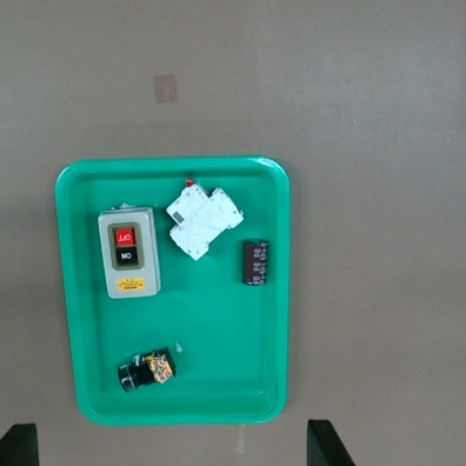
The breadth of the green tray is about 26 cm.
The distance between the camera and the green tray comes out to 57 cm.
